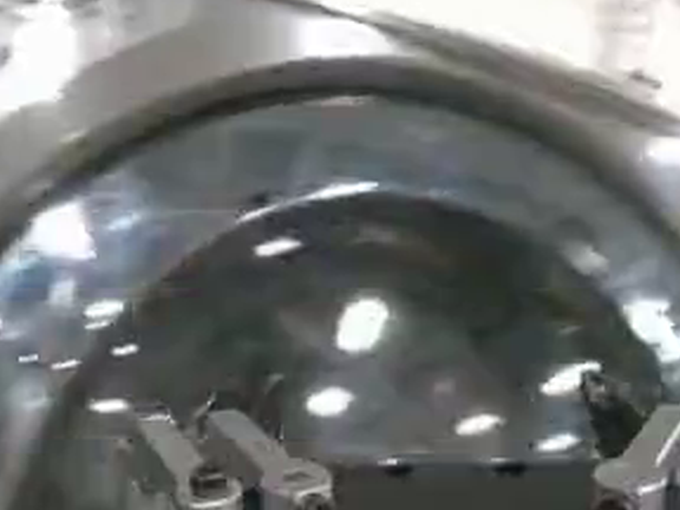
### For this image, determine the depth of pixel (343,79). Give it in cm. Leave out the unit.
46.6

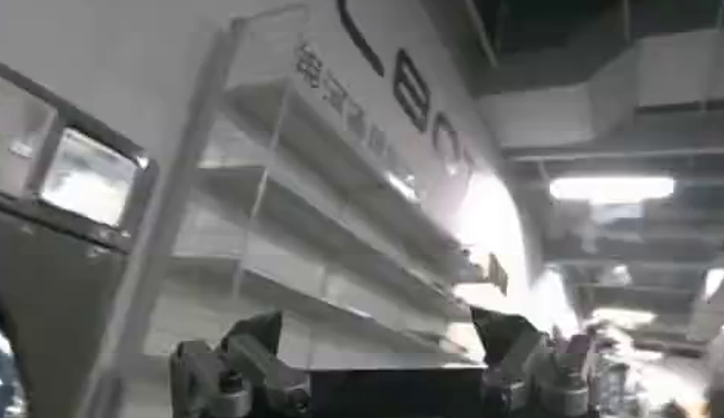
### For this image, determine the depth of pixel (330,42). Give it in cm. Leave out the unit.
297.7

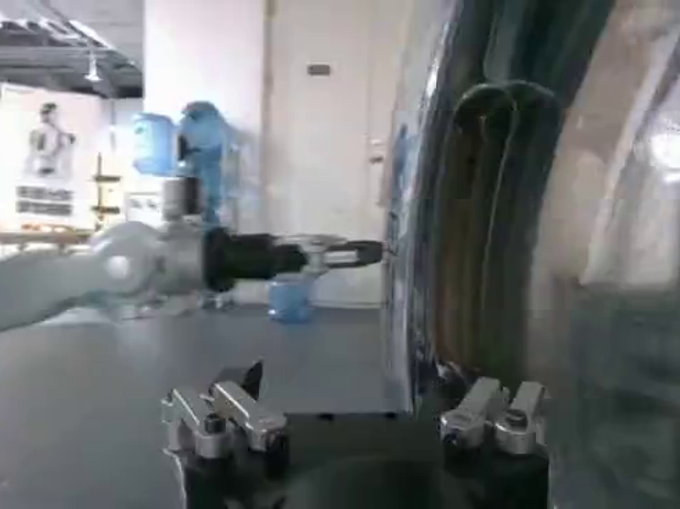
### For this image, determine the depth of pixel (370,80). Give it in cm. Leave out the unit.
196.2

